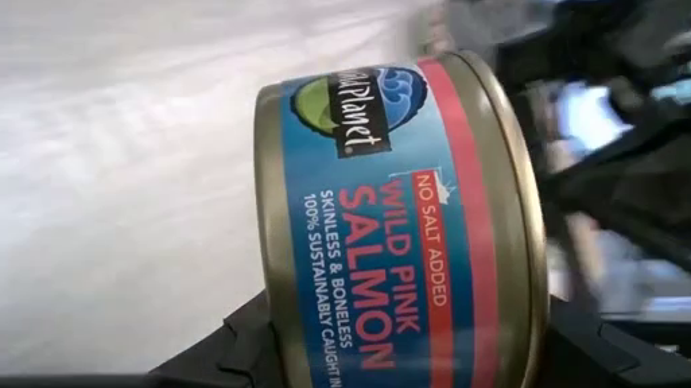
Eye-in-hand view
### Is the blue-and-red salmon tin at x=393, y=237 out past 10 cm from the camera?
no

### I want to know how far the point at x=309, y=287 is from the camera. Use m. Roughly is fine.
~0.07 m

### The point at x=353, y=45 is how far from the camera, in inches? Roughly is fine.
~14 in

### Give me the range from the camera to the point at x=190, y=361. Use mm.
~62 mm

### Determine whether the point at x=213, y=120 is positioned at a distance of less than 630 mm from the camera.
yes

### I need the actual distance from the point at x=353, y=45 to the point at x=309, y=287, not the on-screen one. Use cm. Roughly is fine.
~31 cm

